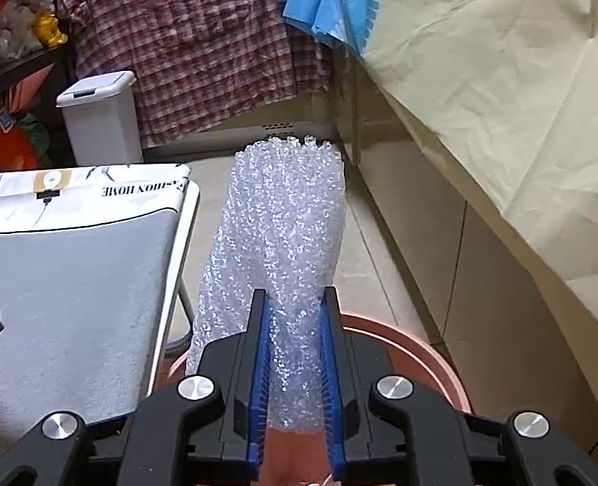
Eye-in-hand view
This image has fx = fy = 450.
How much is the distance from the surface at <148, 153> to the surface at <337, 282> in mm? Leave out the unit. 871
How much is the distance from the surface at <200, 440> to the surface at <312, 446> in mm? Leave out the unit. 485
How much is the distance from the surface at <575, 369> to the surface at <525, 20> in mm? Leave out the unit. 252
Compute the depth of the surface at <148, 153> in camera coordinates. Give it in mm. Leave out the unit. 1424
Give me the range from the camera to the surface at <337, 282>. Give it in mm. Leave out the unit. 903
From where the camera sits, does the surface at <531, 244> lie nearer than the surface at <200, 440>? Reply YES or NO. NO.
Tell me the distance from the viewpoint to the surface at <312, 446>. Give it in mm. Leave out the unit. 505
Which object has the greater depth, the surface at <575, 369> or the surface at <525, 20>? surface at <575, 369>
